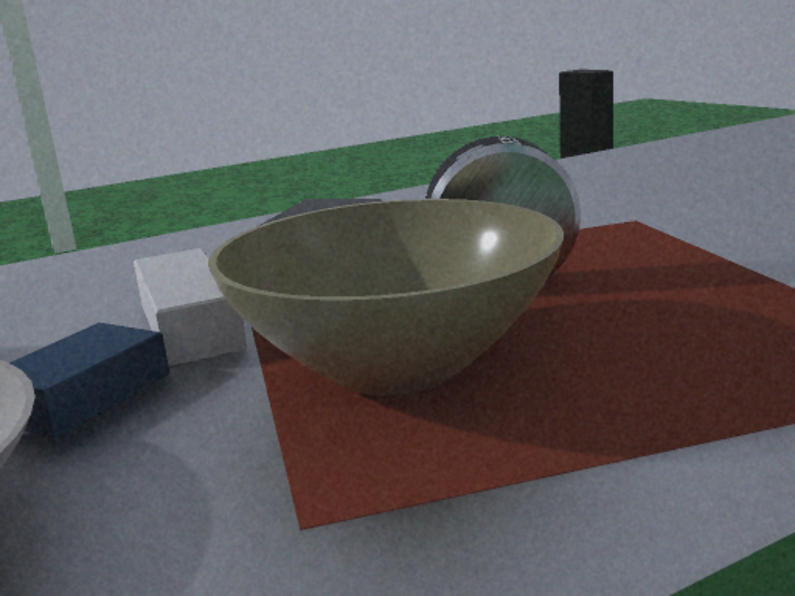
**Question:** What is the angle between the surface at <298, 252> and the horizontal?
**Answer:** 59 degrees.

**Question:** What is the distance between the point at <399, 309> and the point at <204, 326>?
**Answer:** 0.149 m.

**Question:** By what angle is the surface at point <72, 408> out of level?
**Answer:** 90 degrees.

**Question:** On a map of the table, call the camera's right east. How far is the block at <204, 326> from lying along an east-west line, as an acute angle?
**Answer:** 67 degrees.

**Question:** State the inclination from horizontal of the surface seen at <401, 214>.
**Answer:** 71 degrees.

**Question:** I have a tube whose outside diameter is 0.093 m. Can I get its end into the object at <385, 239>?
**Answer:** Yes.

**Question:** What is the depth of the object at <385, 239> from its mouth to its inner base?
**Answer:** 0.055 m.

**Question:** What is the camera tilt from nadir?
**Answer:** 71 degrees.

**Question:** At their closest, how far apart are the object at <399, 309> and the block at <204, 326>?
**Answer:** 0.020 m.

